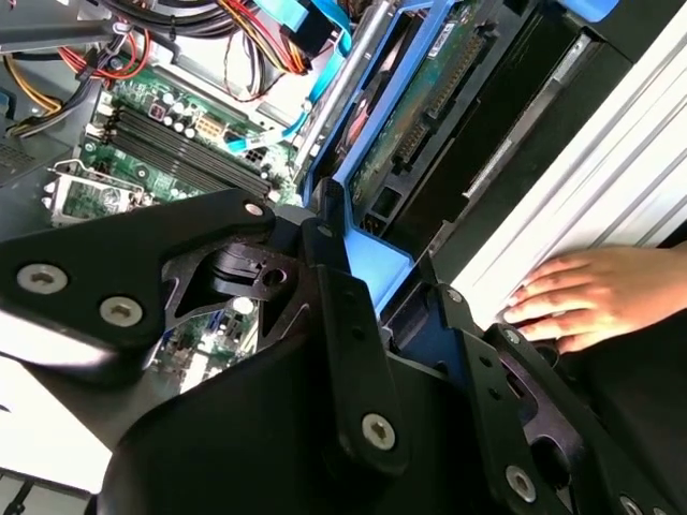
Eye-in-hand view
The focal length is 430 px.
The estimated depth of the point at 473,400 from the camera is 8.2cm.
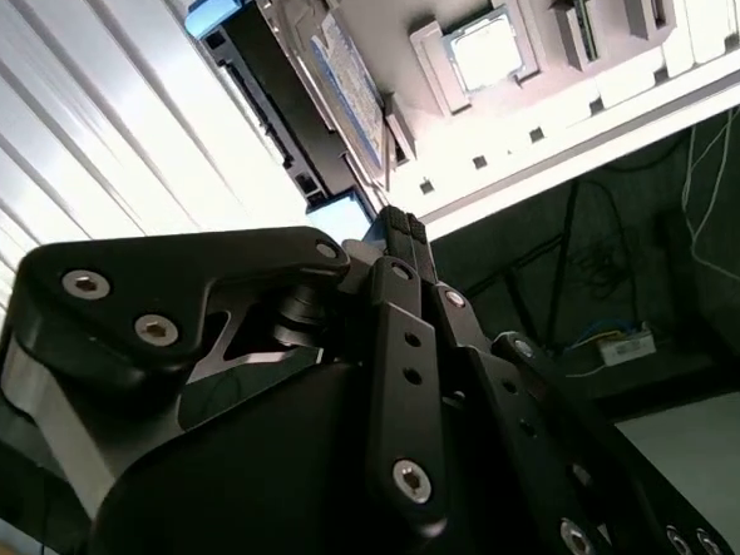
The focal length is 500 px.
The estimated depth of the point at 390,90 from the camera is 29.9cm.
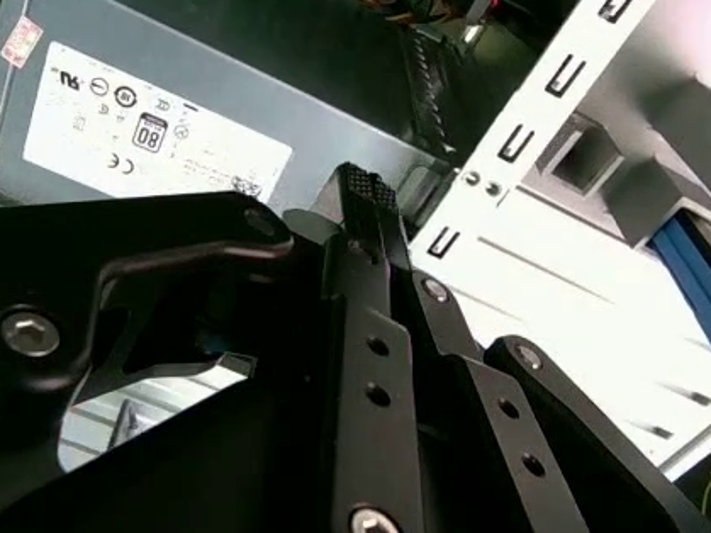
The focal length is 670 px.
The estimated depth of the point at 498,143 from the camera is 18.8cm.
